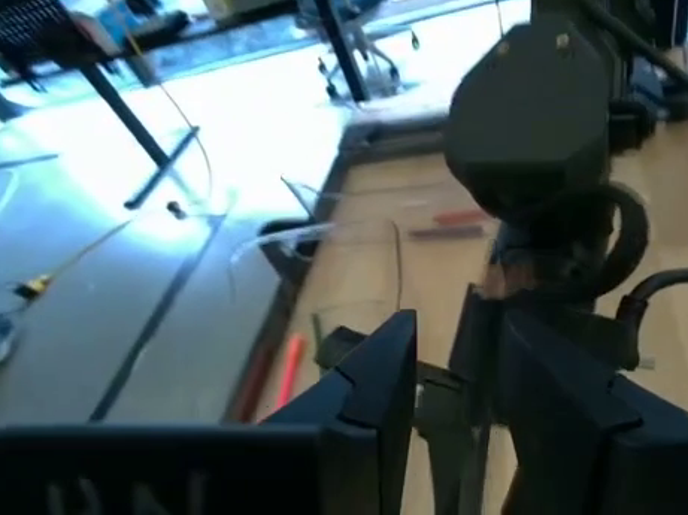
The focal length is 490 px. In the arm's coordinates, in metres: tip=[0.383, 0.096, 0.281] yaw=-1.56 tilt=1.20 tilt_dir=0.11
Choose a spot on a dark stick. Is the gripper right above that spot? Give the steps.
Dark stick: at (464, 369)
Where the gripper would land: below the image
Error right in the image ≈ -0.013 m
Error up in the image ≈ 0.053 m
Image right, in the arm's axes = (cos(yaw), sin(yaw)) = (cos(-1.56), sin(-1.56)) = (0.011, -1.000)
Image up, in the arm's axes = (-sin(yaw), cos(yaw)) = (1.000, 0.011)
Move = error right × image right + error up × image up = -0.013 × (0.011, -1.000) + 0.053 × (1.000, 0.011) = (0.053, 0.014) m
Target = tip + move = (0.383, 0.096) + (0.053, 0.014) = (0.436, 0.110) m
Distance to move = √(0.053² + 0.014²) = 0.055 m
Lined up (within 0.02 m)? 0.055 ≥ 0.02, so no
